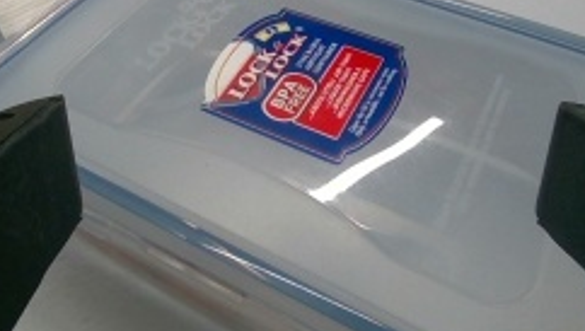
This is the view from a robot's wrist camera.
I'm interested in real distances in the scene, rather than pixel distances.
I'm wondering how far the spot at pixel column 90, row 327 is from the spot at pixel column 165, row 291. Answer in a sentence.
The segment joining the spot at pixel column 165, row 291 and the spot at pixel column 90, row 327 has a length of 2.6 centimetres.

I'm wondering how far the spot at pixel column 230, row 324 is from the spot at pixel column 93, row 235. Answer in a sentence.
The segment joining the spot at pixel column 93, row 235 and the spot at pixel column 230, row 324 has a length of 6.2 centimetres.

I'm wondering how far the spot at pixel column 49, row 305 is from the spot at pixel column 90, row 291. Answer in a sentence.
The segment joining the spot at pixel column 90, row 291 and the spot at pixel column 49, row 305 has a length of 1.4 centimetres.

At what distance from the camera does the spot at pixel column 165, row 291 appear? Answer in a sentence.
Relative to the camera, the spot at pixel column 165, row 291 sits at a depth of 18.0 centimetres.

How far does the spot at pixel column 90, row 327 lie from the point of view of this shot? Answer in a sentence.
The spot at pixel column 90, row 327 sits 17.1 centimetres from the camera.

